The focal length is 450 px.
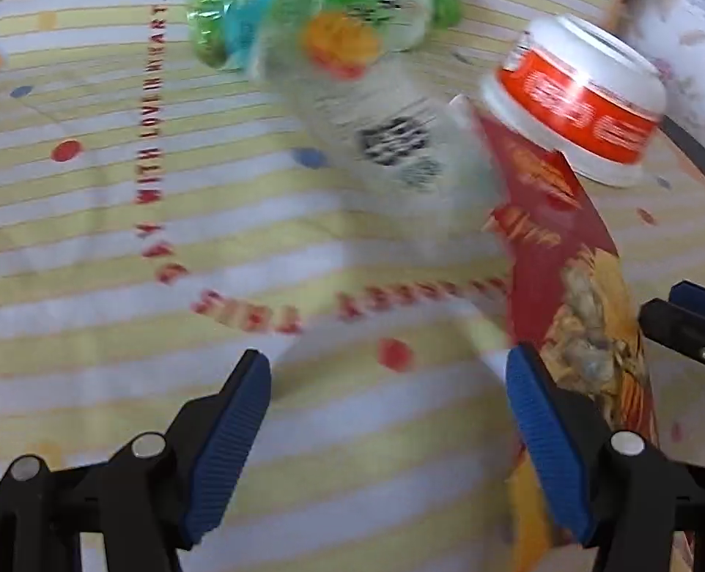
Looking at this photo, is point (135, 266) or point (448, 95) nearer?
point (135, 266)

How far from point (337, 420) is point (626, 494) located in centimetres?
8.1

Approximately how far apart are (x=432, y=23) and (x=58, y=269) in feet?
0.88

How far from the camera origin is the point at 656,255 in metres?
0.23

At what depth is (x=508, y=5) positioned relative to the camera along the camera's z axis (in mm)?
334

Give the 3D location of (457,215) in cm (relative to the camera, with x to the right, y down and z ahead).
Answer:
(4.5, -3.0, 18.9)

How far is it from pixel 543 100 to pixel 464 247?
0.14 meters

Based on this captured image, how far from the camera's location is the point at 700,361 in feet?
0.46

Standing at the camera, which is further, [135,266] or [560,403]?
[135,266]

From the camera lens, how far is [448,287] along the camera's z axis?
0.16 m

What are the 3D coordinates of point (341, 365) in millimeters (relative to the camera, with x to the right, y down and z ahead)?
(-3, 24, 133)

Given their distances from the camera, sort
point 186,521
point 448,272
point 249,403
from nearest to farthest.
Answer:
point 186,521, point 249,403, point 448,272

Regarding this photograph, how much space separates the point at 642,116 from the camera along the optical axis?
9.10 inches

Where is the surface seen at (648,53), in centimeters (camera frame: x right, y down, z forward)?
(49.7, -38.4, 56.5)

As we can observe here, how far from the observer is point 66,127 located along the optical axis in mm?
182

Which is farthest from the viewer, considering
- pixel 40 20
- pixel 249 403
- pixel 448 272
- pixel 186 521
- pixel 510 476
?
pixel 40 20

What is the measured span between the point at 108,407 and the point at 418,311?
102 millimetres

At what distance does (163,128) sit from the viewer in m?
0.19

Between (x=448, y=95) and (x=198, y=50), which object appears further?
(x=448, y=95)

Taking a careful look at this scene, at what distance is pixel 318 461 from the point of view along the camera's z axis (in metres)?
0.12

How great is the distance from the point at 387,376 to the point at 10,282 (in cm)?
13.7

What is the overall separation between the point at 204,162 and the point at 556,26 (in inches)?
9.26

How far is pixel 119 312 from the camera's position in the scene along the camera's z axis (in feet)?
0.44
